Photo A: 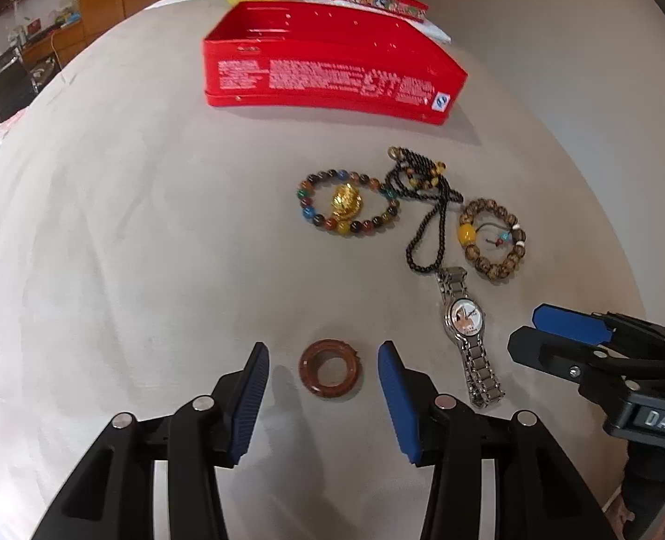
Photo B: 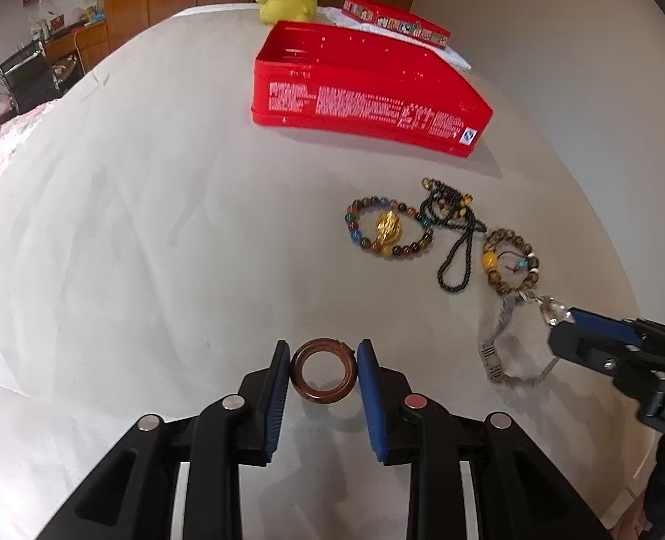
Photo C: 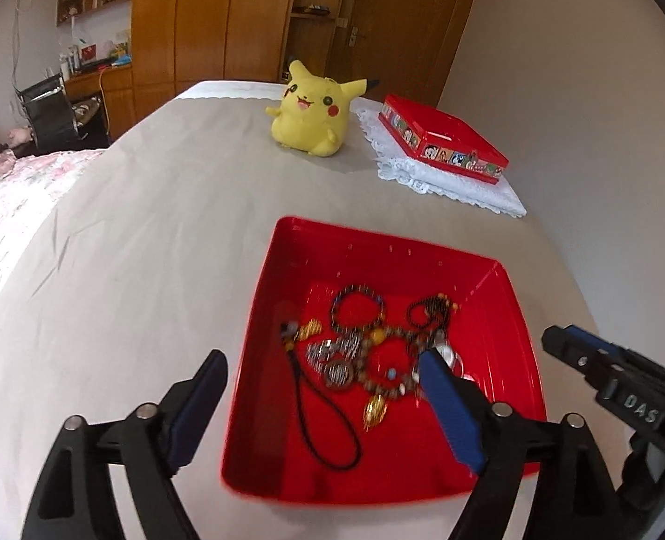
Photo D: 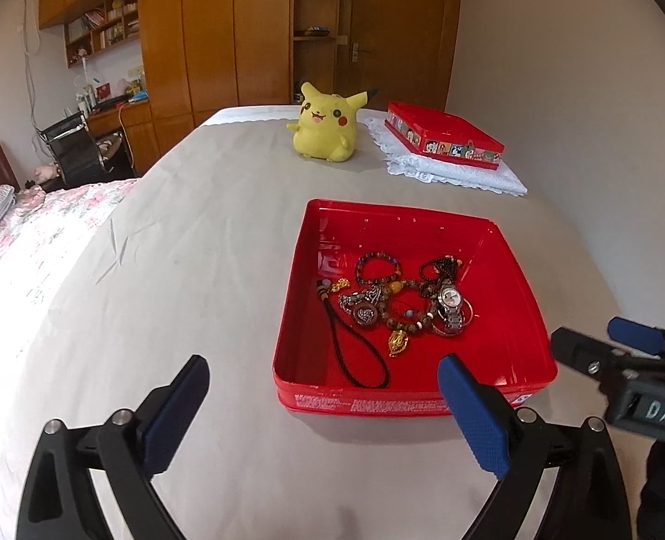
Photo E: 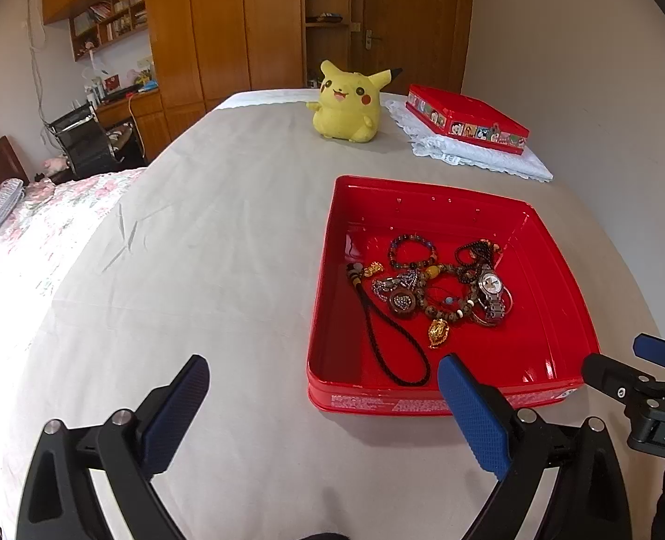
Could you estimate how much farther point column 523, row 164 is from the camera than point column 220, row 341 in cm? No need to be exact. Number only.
25
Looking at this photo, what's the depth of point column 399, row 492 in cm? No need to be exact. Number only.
16
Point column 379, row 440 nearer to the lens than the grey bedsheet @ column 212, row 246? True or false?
true
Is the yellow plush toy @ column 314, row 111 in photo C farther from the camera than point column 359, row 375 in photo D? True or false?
true
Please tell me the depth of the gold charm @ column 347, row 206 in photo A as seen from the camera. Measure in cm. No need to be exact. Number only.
18
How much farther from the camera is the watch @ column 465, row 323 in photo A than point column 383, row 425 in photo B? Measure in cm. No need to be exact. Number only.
9
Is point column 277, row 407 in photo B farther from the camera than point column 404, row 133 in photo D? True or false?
false
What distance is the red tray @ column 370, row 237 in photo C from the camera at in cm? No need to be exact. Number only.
27
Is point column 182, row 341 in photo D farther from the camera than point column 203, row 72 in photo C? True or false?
false
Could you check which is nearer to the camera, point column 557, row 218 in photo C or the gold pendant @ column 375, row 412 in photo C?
gold pendant @ column 375, row 412 in photo C
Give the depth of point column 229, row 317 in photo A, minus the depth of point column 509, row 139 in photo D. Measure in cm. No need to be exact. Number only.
-120
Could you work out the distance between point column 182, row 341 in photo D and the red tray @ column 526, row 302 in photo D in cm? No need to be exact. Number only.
37
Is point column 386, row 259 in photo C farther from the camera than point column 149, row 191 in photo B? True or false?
true
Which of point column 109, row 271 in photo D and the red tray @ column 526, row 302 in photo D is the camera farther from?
point column 109, row 271 in photo D
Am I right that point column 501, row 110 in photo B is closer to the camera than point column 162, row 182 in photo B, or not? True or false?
false
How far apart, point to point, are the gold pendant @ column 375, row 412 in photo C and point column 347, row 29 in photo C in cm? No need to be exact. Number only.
250
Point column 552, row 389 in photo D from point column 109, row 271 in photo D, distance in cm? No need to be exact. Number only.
60
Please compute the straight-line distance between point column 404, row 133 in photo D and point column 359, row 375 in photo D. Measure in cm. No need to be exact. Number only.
57
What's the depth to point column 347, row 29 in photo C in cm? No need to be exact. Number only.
167
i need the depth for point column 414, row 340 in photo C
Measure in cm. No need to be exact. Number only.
27
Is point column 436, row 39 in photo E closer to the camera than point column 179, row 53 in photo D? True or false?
false
